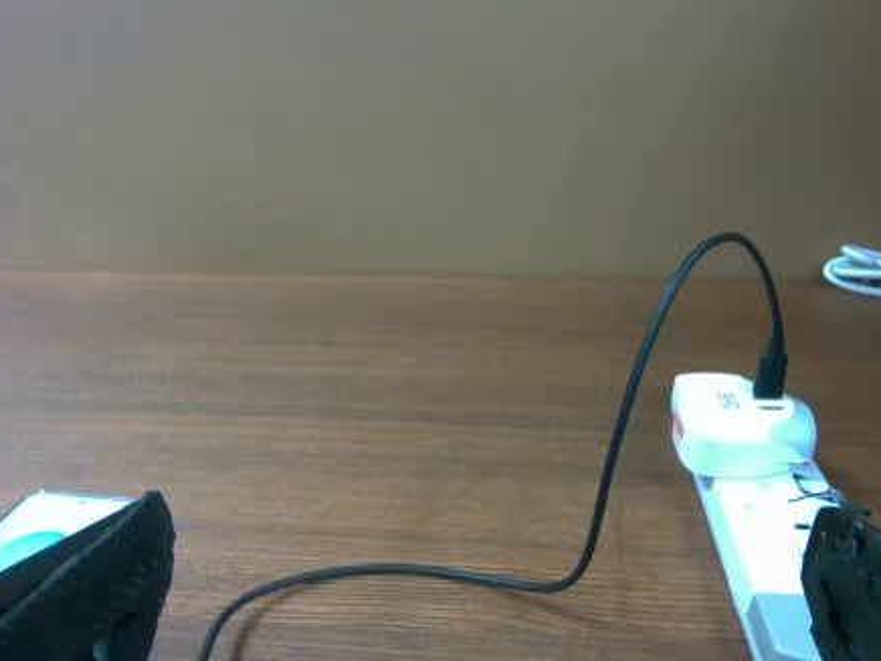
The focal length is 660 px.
Question: Report fingertip-to-phone located at x=49, y=516 range. Write numbers in words.
Answer: Thirty-five centimetres

